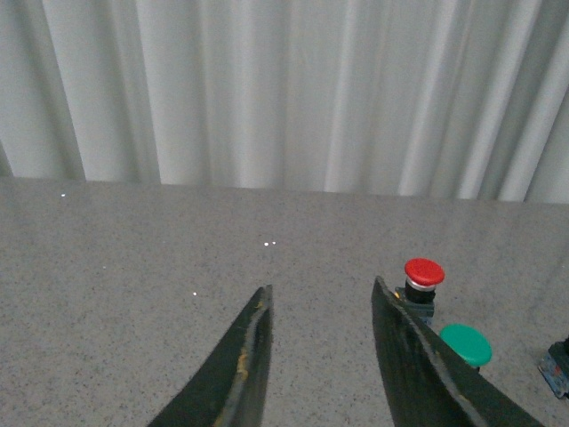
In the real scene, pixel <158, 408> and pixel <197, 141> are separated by 49 cm, point to point.
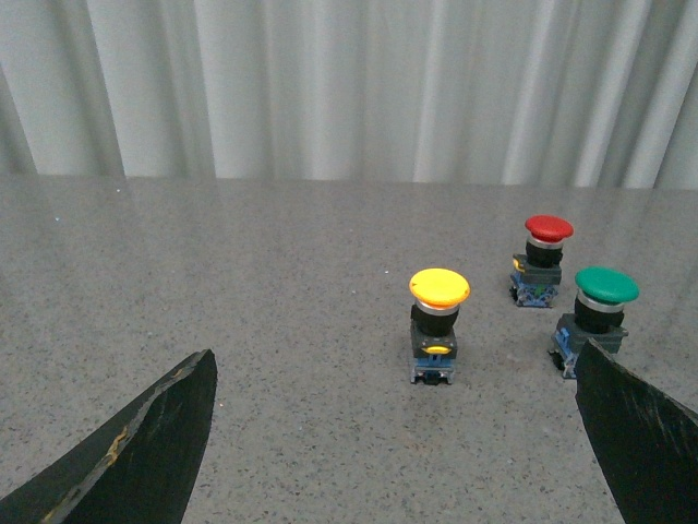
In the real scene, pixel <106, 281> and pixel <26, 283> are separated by 8 cm, point to point.
